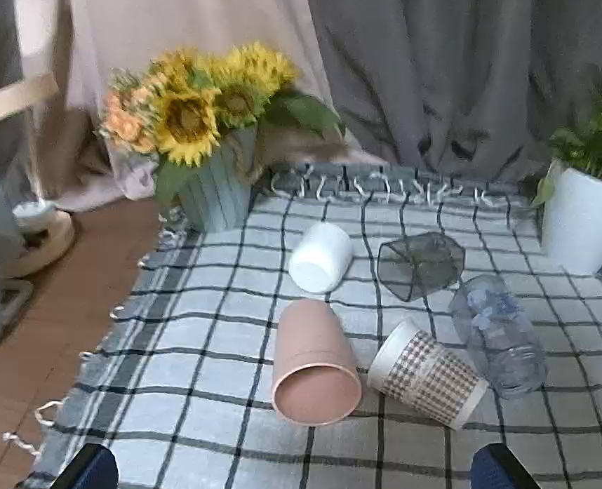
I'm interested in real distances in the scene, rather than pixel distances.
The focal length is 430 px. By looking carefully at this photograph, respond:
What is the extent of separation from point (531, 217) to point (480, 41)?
1.009ft

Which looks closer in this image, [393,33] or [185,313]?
[185,313]

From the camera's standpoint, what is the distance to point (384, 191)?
0.72 metres

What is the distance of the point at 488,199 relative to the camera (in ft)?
2.29

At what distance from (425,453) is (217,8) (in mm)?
660

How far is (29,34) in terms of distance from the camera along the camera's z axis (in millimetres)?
587

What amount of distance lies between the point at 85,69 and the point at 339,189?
19.76 inches

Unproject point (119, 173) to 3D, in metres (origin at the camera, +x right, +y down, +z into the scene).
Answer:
(-0.342, -0.146, 0.768)

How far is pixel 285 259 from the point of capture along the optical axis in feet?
1.89

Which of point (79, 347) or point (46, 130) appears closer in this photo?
point (79, 347)

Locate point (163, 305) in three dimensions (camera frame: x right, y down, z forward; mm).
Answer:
(-165, 70, 494)

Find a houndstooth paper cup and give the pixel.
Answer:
(426, 374)

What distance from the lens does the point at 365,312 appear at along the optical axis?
1.566ft

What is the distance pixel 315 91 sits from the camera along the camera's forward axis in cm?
67.6

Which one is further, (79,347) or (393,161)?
(393,161)

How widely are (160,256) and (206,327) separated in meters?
0.18

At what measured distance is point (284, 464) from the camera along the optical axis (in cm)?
31.5

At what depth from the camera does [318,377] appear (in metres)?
0.36

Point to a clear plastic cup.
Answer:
(499, 336)
